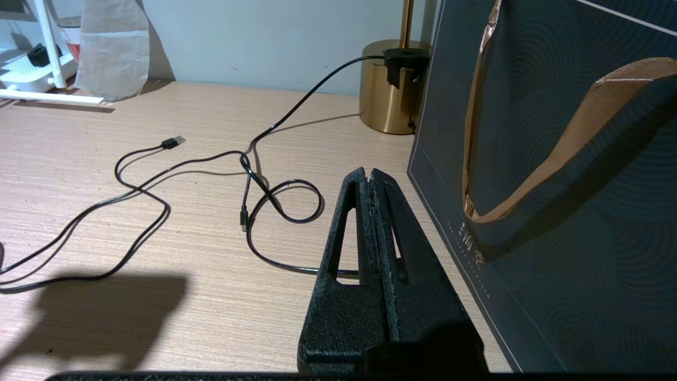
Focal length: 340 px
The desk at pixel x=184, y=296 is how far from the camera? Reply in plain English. Measured from the camera, the desk at pixel x=184, y=296 is 0.327 metres away.
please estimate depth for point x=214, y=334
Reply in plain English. By my estimate, point x=214, y=334 is 0.299 metres from the camera.
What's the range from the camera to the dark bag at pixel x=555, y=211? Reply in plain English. Relative to the camera, the dark bag at pixel x=555, y=211 sits at a depth of 0.227 metres.
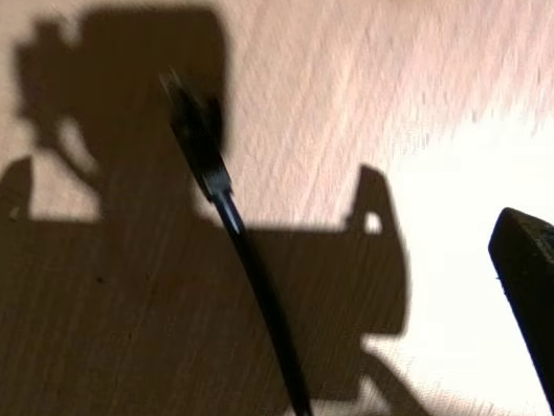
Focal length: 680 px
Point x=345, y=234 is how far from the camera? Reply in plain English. Measured from the camera, point x=345, y=234 is 0.219 metres away.
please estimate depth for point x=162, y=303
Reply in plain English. By my estimate, point x=162, y=303 is 0.224 metres from the camera.
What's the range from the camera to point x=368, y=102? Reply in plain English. Relative to the camera, point x=368, y=102 sits at a depth of 0.216 metres.
